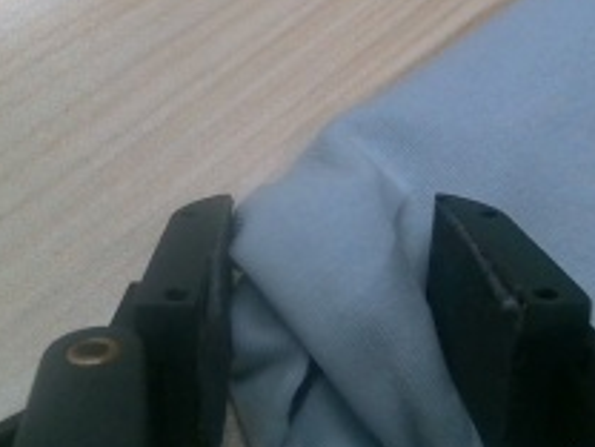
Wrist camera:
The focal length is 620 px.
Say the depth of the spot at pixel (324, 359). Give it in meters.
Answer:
0.093 m
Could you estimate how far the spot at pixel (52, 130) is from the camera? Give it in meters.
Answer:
0.122 m
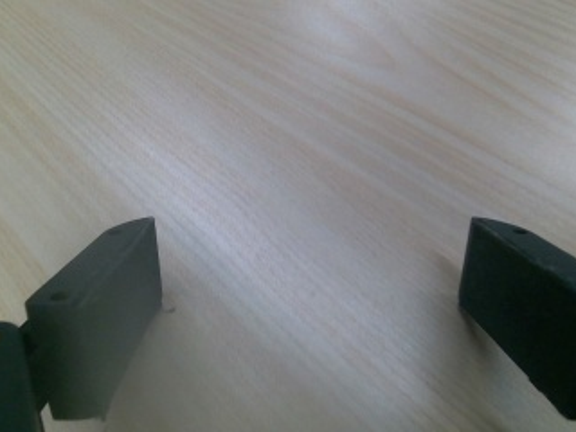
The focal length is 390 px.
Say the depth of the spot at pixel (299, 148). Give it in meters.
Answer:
0.127 m
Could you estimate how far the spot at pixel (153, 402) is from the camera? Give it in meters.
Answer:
0.090 m
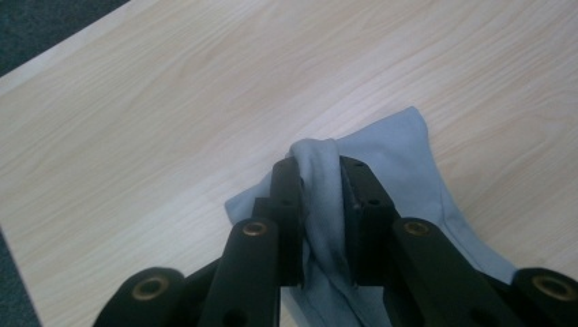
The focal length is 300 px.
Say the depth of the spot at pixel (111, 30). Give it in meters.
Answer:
0.322 m
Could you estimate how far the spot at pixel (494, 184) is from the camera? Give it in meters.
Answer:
0.267 m
